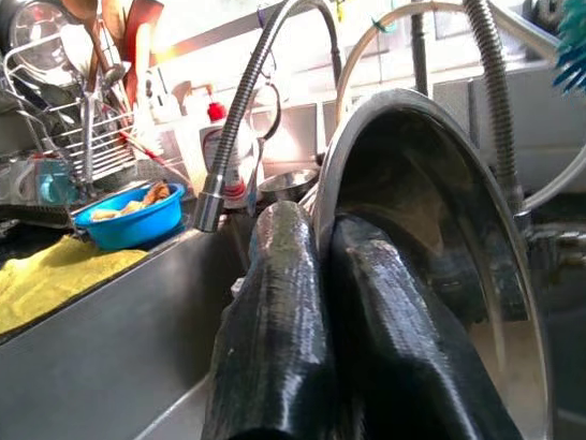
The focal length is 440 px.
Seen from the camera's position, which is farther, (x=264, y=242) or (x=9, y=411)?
(x=9, y=411)

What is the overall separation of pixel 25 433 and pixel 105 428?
9.2 cm

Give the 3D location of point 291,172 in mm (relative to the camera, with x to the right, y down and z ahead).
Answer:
(-3, -71, 644)

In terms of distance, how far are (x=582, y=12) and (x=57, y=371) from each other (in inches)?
22.34

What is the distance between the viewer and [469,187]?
7.11 inches

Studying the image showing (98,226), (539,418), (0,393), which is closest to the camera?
(539,418)

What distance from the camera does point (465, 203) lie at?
0.18 meters

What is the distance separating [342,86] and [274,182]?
7.38 inches

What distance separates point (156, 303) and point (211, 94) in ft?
1.20

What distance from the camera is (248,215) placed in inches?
25.16

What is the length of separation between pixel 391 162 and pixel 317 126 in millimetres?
456

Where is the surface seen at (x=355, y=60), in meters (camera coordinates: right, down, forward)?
(0.064, -0.164, 0.451)

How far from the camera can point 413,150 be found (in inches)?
6.42

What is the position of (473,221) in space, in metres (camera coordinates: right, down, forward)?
(0.076, 0.001, 0.186)

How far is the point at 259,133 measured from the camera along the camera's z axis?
66.9cm

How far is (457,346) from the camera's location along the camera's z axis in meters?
0.06

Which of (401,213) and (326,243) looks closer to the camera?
(326,243)

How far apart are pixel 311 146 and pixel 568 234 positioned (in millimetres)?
369

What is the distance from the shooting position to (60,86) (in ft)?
2.25

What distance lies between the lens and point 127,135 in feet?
2.27

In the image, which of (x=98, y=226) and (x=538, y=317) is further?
(x=98, y=226)

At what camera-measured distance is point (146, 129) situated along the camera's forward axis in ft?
2.38

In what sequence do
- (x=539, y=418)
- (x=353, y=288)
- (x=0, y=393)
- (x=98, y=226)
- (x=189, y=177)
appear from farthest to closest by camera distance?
(x=189, y=177), (x=98, y=226), (x=0, y=393), (x=539, y=418), (x=353, y=288)
